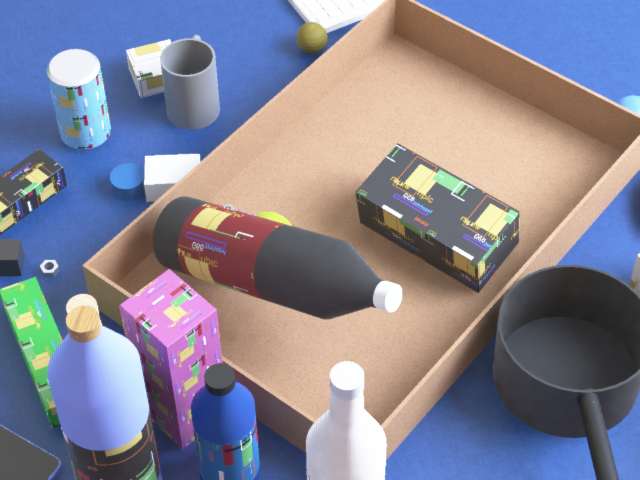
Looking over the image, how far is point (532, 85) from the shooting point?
184.5cm

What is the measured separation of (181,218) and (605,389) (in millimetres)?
508

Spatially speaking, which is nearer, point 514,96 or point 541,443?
point 541,443

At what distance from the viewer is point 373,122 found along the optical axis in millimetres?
1854

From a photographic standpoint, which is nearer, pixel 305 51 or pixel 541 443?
pixel 541 443

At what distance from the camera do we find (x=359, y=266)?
149.4cm

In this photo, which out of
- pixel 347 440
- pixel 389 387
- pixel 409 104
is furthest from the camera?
pixel 409 104

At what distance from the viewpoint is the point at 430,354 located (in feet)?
5.32

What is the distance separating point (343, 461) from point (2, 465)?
0.43m

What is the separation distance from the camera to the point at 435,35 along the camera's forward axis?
1907 millimetres

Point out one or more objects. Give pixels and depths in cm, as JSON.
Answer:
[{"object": "box", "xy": [438, 217], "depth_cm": 165.6}, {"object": "pot", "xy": [570, 350], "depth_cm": 162.2}]

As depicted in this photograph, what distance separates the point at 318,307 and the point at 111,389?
28.0 cm

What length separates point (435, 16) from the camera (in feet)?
6.18

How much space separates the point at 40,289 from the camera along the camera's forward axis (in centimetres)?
163.8

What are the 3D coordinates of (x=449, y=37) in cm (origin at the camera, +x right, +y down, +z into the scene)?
(17.3, -27.1, 189.1)

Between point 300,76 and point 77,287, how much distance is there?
0.39 metres

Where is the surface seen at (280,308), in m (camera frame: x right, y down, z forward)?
(-0.046, 0.081, 1.663)

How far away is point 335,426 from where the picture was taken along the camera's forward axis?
1.29 meters
